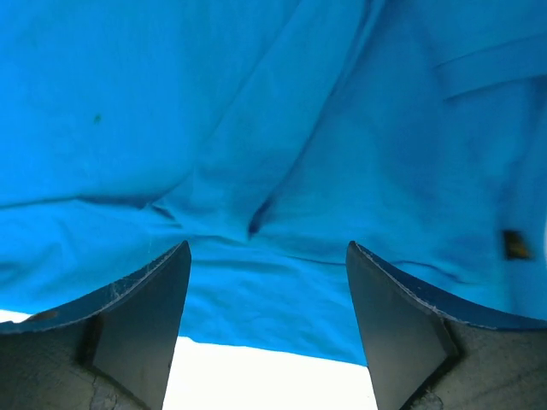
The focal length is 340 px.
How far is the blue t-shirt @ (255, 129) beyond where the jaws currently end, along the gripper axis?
Around 72 millimeters to go.

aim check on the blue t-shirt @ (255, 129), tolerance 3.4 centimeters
yep

